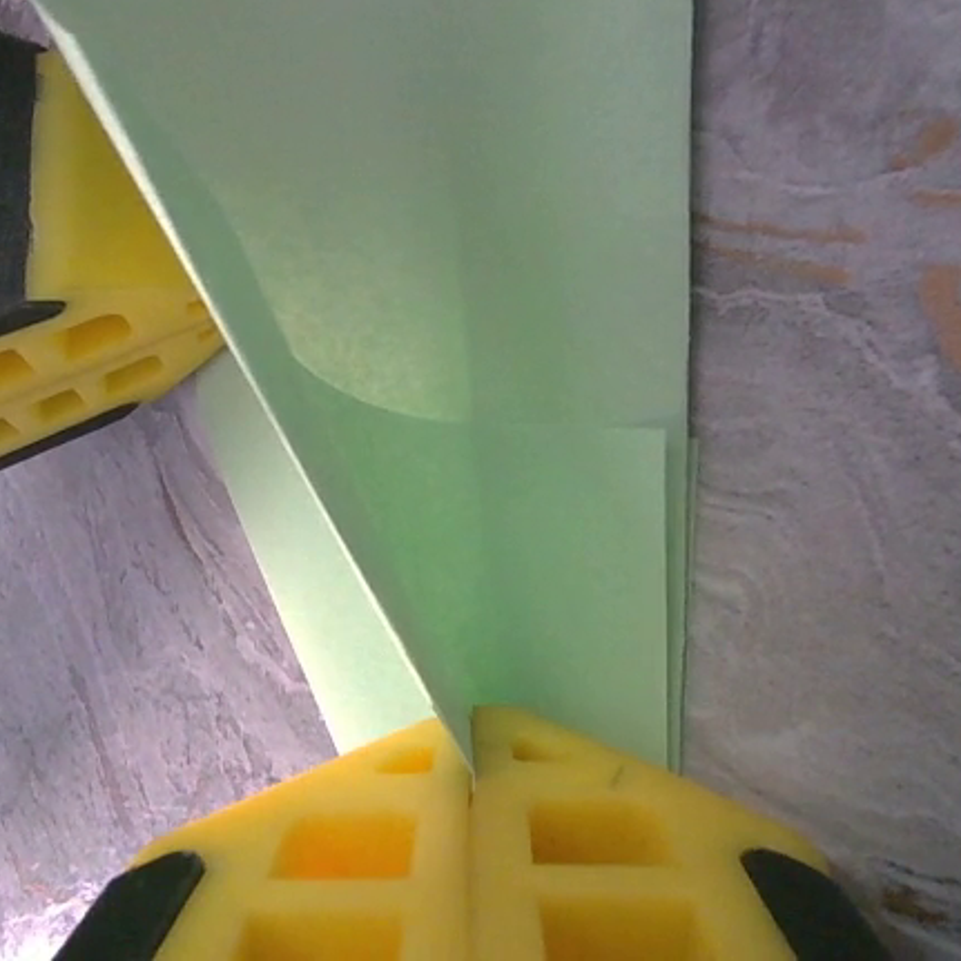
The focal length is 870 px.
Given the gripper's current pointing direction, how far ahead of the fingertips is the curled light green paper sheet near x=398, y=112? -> 3.6 cm.
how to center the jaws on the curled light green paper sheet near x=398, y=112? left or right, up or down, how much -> Left 0.8 cm; up 6.2 cm.
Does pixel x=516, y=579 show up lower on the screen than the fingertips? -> No.
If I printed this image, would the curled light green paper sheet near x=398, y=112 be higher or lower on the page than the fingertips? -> Higher.
